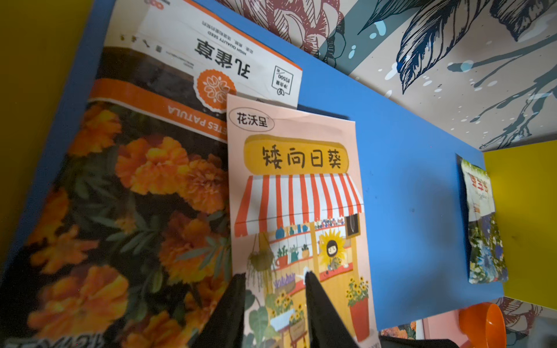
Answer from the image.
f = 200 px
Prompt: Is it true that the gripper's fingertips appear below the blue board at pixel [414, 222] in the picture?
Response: yes

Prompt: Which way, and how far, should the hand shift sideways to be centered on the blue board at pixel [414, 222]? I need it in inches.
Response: right: 5.5

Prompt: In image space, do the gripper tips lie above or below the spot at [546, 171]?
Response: below

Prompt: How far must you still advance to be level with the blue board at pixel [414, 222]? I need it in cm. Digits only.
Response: 9.0

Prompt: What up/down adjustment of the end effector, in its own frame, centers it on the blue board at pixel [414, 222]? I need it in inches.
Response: down: 1.8

